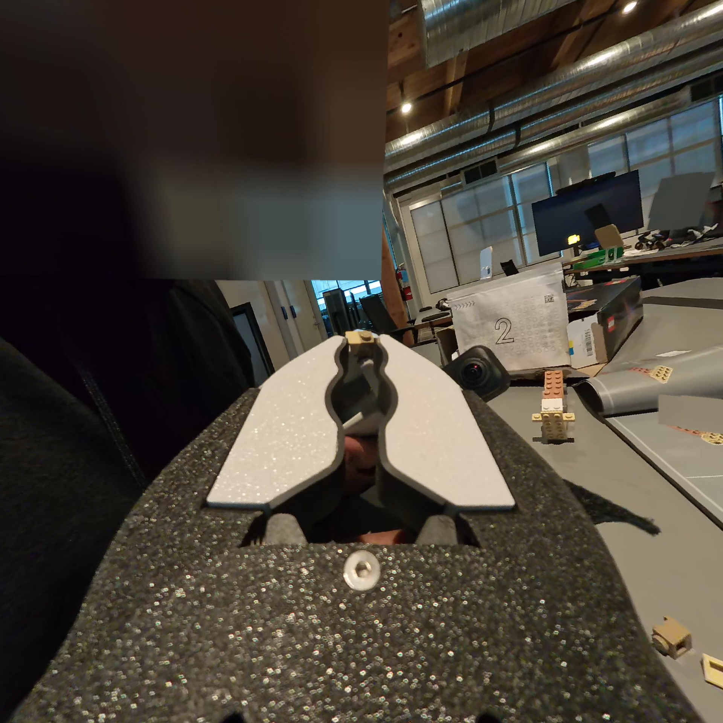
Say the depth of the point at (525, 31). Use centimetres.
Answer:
316.9 cm
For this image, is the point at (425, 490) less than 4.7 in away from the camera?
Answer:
Yep
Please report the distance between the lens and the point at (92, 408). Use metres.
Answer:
0.186 m
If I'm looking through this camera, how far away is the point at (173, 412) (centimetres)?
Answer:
23.4 cm
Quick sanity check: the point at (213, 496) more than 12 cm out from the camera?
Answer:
Nope
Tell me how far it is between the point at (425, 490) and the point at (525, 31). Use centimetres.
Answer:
496.3 cm
